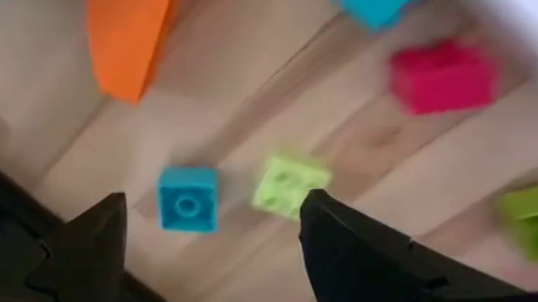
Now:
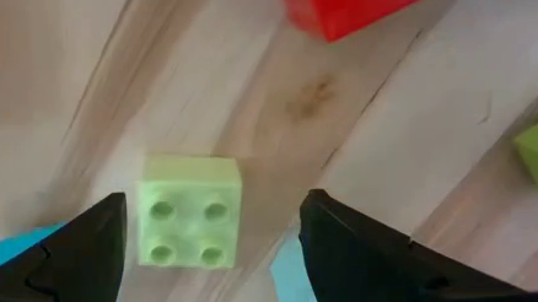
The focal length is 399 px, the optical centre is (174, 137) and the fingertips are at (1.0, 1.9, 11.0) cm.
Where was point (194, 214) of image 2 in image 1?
[298, 185]
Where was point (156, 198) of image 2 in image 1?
[280, 169]
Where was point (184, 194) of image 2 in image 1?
[297, 172]
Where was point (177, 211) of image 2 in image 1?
[290, 180]
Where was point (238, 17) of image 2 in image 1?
[357, 80]
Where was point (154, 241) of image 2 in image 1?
[269, 194]
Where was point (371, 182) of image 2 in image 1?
[403, 197]
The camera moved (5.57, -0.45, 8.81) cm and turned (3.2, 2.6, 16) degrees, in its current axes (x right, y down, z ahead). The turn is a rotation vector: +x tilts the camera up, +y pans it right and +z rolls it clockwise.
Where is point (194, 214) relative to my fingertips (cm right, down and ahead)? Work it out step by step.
Match in image 1: (298, 185)
Lens distortion: small
With the camera's turn undone = (298, 185) rotated by (-3.2, -2.6, -16) degrees = (291, 173)
Shift in x = 291 - 194 = 97 px
Pixels from centre = 291 - 174 = 117 px
Depth = (focal length × move right - pixels from centre × move ahead) / shift = (399 × 5.57 - 117 × 8.81) / 97 = (2222.43 - 1030.77) / 97 = 1191.66 / 97 = 12.3 cm
Right of the camera = (x - centre x) × depth / focal length = (194 - 174) × 12.3 / 399 = 0.6 cm
Down from the camera = (y - centre y) × depth / focal length = (214 - 137) × 12.3 / 399 = 2.4 cm
From the fingertips = (right, down, depth) - fingertips = (0.6, 2.4, 12.3) - (1.0, 1.9, 11.0) = (-0.4, 0.5, 1.3) cm
Between the fingers? maybe
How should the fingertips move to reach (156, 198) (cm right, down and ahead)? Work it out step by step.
Match in image 1: (280, 169)
Lens distortion: small
With the camera's turn undone = (280, 169) rotated by (-3.2, -2.6, -16) degrees = (269, 163)
Shift in x = 269 - 156 = 113 px
Pixels from centre = 269 - 174 = 95 px
Depth = (focal length × move right - pixels from centre × move ahead) / shift = (399 × 5.57 - 95 × 8.81) / 113 = (2222.43 - 836.95) / 113 = 1385.48 / 113 = 12.3 cm
Right of the camera = (x - centre x) × depth / focal length = (156 - 174) × 12.3 / 399 = -0.6 cm
Down from the camera = (y - centre y) × depth / focal length = (198 - 137) × 12.3 / 399 = 1.9 cm
From the fingertips = (right, down, depth) - fingertips = (-0.6, 1.9, 12.3) - (1.0, 1.9, 11.0) = (-1.6, 0.0, 1.3) cm
Between the fingers? maybe
